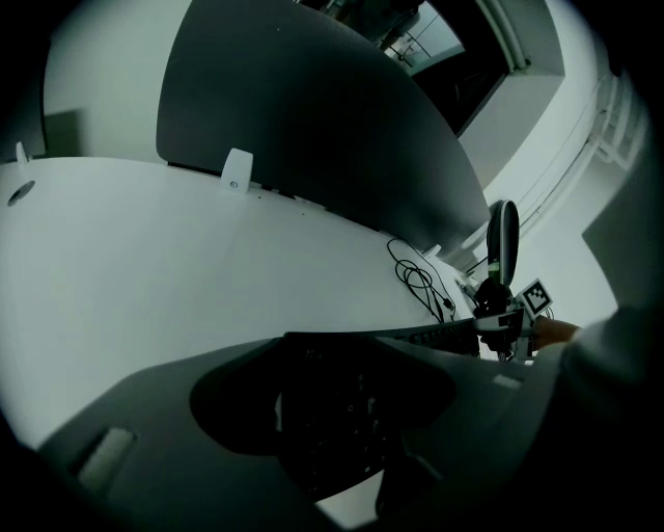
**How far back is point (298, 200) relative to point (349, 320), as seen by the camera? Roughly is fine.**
approximately 0.11m

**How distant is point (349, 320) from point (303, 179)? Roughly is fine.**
approximately 0.22m

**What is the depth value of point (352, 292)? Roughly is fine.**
approximately 0.20m

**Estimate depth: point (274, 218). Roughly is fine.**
approximately 0.21m

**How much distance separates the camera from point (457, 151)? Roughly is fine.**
approximately 0.21m

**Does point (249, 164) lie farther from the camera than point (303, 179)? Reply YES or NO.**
NO

